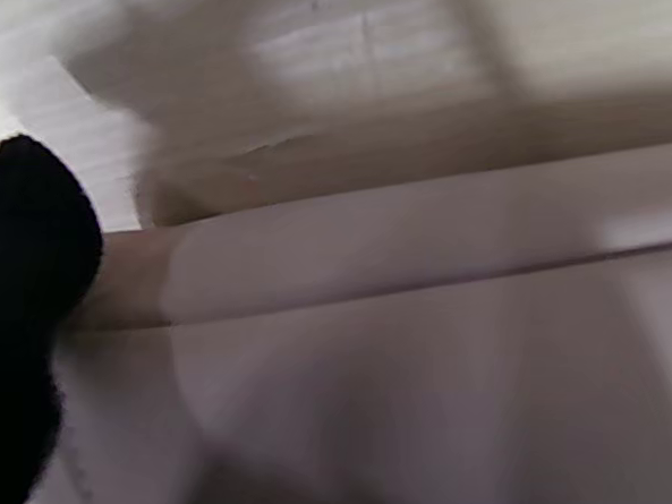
Distance from camera to the pouch at 532,357: does it exceed 20 centimeters? Yes or no? -> No
How long would a straight line from pixel 661,263 to the pouch at 532,357 be (cm)? -> ~2 centimeters
How far back from the lens is pixel 498,433 (cm)? -> ~9 centimeters
i need the depth for pixel 661,263
(in cm) -> ~8 centimeters
How far away from the viewer does pixel 213,427 sit (cm)? -> ~9 centimeters
Let me know the depth of pixel 541,232. (in cm) -> ~8 centimeters
How far does pixel 637,335 sit from pixel 474,7 (cm)? -> ~5 centimeters
Checking: how far is pixel 541,232 from pixel 176,357 (cm)? -> ~5 centimeters
